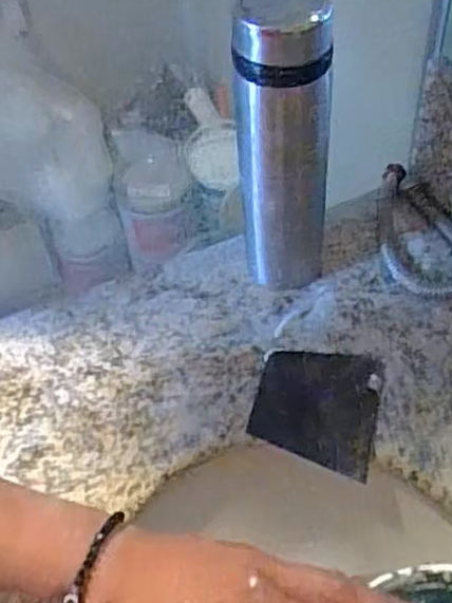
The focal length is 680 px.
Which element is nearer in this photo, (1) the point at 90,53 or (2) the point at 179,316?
(2) the point at 179,316

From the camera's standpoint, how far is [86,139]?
60.76 inches

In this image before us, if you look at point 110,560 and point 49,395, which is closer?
point 110,560

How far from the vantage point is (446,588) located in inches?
17.25

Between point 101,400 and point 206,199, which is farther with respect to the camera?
point 206,199

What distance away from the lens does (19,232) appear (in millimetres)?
1627

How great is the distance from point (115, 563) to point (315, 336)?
10.48 inches

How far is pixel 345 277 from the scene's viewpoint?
63.6 centimetres

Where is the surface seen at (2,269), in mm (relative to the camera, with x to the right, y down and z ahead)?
(-531, -79, 1645)

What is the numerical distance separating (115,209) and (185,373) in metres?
1.049

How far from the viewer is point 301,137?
498mm

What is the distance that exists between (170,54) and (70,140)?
1.056 ft

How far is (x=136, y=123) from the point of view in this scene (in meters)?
1.541

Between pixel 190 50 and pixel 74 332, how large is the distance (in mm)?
938

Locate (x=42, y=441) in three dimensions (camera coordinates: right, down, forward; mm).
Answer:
(-143, 108, 560)

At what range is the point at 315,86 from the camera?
0.450 metres

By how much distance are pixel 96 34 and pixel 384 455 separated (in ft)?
3.544

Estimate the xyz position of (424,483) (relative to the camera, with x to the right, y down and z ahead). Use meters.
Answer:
(0.147, 0.133, 0.519)

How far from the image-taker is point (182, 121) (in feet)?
5.010

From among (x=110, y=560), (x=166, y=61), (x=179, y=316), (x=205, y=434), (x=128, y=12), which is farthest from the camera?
(x=166, y=61)

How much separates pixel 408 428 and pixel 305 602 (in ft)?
0.604

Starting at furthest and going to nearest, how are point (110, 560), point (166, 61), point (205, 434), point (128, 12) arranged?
point (166, 61)
point (128, 12)
point (205, 434)
point (110, 560)

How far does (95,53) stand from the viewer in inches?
53.71
